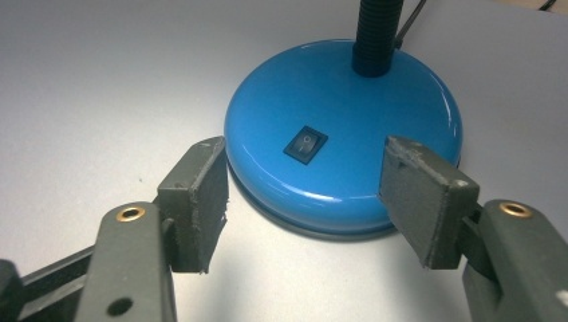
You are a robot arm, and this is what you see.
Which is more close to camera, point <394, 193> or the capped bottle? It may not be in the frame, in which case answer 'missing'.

missing

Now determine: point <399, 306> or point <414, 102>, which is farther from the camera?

point <414, 102>

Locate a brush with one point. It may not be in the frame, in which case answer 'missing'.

missing

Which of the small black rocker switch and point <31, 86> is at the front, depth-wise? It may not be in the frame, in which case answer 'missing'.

the small black rocker switch

